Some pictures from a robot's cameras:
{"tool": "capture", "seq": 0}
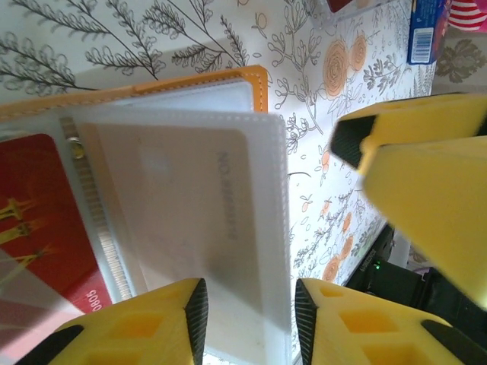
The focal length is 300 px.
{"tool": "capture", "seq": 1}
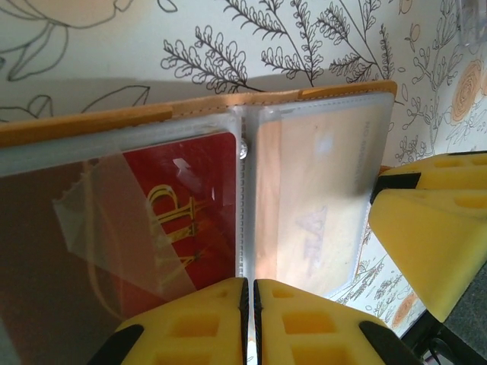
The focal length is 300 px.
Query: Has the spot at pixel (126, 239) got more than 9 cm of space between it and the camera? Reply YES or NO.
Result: NO
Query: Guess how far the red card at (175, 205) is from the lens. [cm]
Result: 6.8 cm
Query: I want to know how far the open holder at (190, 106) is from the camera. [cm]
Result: 7.1 cm
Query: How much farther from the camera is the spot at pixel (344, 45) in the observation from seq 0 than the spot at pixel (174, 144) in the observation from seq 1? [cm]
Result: 15.1 cm
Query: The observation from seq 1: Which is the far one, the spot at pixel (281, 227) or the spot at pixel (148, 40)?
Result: the spot at pixel (281, 227)
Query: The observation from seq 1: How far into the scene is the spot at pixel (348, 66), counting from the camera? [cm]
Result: 11.0 cm
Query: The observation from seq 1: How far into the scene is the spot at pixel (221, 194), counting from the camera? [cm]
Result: 7.5 cm
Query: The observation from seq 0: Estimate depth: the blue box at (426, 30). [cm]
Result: 30.8 cm
